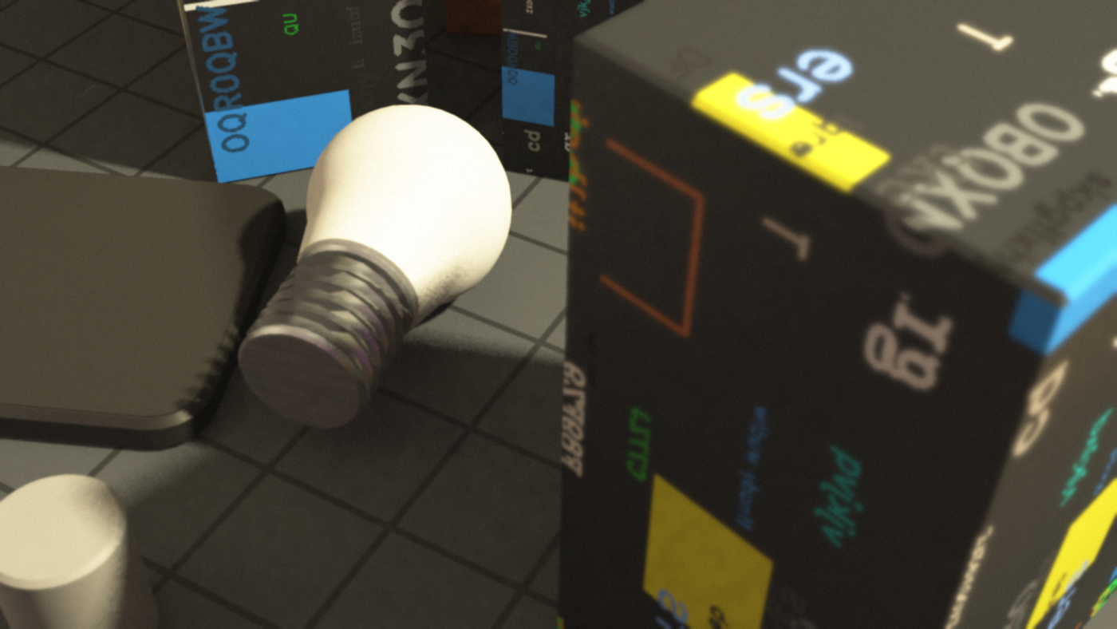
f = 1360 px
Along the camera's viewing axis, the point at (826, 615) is 16.9 cm out.
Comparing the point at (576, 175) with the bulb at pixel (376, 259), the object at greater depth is the bulb at pixel (376, 259).
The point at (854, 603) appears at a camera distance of 16.3 cm.
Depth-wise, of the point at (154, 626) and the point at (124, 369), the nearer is the point at (154, 626).
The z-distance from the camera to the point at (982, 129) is 13.8 cm.
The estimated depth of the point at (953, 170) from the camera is 13.3 cm.
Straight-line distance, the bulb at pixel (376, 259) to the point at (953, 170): 14.3 cm.
